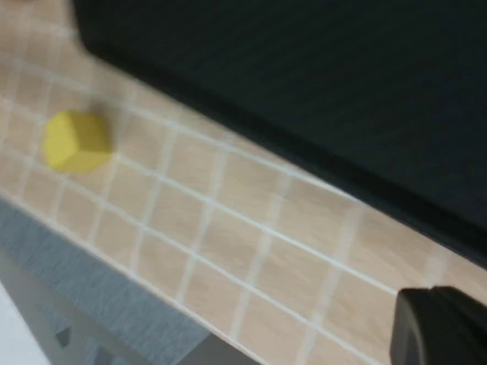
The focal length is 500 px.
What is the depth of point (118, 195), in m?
0.376
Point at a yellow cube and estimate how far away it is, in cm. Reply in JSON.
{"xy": [76, 140], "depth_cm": 36.4}
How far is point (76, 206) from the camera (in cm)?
40.2
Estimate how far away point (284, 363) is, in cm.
30.4
